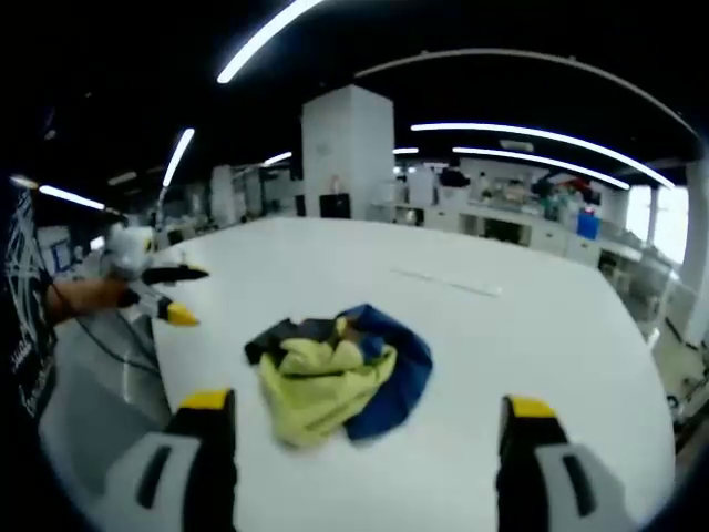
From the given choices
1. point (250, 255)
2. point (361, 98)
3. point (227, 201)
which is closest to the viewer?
point (250, 255)

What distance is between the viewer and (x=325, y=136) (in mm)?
2728

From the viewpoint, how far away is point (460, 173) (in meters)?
3.823

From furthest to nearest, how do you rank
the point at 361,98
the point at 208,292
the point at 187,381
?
the point at 361,98 → the point at 208,292 → the point at 187,381

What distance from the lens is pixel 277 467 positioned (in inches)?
6.29

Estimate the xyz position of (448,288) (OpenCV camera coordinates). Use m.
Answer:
(0.193, 0.003, 0.507)

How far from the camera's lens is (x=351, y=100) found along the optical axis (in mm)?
2316

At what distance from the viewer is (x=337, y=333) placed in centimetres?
25.6

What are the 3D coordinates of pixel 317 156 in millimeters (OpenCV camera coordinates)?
(-662, -1875, 2917)

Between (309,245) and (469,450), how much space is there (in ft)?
2.828

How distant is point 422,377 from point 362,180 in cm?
303.4

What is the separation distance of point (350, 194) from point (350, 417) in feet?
9.618

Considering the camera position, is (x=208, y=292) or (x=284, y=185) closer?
(x=208, y=292)

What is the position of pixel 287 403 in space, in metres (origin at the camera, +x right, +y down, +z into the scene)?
(-0.075, 0.115, 0.201)

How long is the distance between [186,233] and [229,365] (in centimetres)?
567.0

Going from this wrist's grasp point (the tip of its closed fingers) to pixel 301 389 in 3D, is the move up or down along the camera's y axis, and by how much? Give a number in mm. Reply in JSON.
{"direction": "down", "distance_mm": 52}

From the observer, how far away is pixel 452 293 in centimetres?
48.5

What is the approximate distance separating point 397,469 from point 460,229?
252.6cm

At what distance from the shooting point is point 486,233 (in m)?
2.950

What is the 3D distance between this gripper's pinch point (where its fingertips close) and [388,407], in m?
0.125

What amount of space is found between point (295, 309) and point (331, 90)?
347.8 cm

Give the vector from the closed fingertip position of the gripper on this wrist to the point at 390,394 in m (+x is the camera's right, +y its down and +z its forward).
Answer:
(0.019, 0.064, 0.114)

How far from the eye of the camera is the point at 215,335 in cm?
35.2

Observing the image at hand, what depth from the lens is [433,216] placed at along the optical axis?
2.370 metres

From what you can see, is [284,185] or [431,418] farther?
[284,185]

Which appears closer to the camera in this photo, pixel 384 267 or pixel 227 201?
pixel 384 267

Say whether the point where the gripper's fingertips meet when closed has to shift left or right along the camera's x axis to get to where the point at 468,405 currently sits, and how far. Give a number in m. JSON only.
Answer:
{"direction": "right", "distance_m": 0.108}
